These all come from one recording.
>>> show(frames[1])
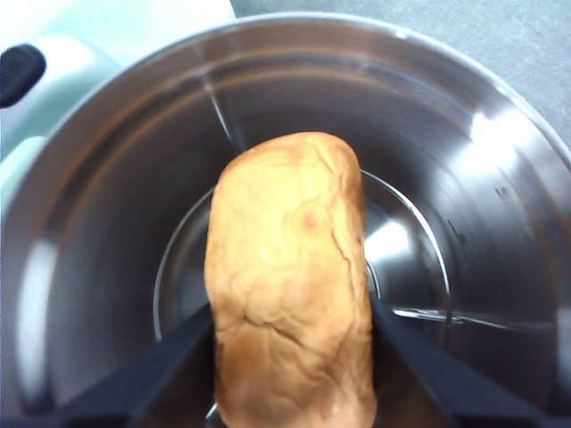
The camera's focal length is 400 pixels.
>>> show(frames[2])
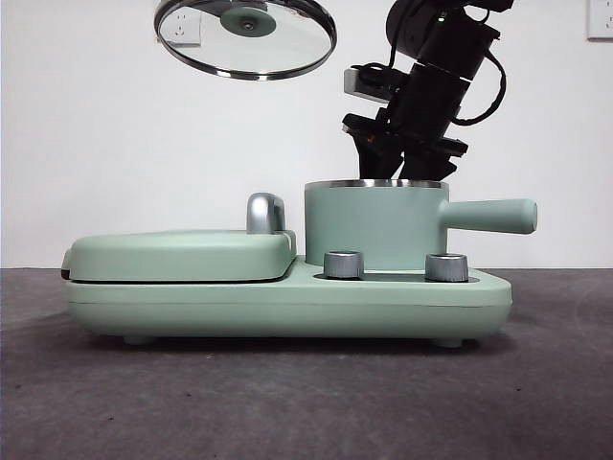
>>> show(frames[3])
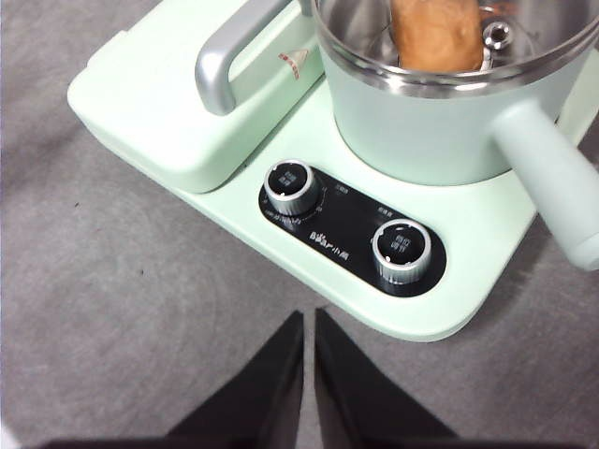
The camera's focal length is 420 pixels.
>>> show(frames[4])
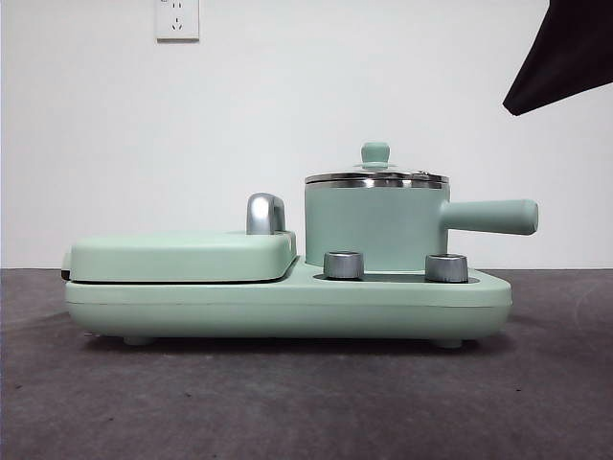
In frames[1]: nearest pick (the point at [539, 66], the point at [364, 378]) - the point at [364, 378]
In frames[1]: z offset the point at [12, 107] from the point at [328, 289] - 4 cm
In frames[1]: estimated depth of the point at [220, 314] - 9 cm
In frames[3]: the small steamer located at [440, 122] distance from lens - 22 cm
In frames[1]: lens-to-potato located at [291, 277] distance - 9 cm
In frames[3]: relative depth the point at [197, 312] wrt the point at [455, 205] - 6 cm
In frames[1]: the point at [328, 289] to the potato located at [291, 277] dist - 1 cm
